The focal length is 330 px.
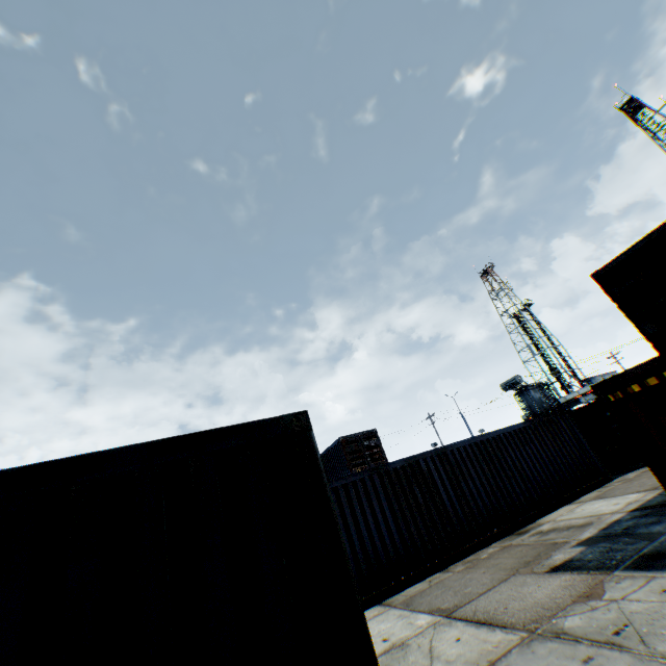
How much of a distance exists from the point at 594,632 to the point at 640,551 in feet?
9.37

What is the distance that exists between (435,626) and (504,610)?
1201 millimetres

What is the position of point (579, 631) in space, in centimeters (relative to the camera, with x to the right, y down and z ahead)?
(307, 372, 416)

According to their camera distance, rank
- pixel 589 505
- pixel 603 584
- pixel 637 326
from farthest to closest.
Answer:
pixel 589 505, pixel 637 326, pixel 603 584

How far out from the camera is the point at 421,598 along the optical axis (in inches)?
292

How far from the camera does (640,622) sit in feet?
12.8

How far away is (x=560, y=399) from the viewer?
53062 mm

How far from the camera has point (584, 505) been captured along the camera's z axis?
35.1 ft

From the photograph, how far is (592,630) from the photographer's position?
4.08 meters

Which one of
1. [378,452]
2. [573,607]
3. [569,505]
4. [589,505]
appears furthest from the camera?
[378,452]

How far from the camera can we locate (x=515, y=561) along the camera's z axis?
25.1ft

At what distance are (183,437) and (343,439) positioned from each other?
18.3m

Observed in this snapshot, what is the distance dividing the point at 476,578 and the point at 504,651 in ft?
12.0

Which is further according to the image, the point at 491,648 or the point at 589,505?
the point at 589,505

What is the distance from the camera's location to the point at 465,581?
24.7ft

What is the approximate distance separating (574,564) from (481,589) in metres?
1.82

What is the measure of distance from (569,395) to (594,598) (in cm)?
5776

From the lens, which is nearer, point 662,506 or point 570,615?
point 570,615

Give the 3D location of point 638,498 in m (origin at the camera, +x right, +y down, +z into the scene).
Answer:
(8.41, 4.57, 9.16)

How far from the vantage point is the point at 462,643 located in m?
4.87

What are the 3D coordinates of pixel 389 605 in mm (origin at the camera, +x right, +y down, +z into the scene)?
(1325, 6359, 7781)

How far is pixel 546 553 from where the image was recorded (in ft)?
24.5

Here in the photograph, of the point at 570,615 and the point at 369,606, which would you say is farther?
the point at 369,606
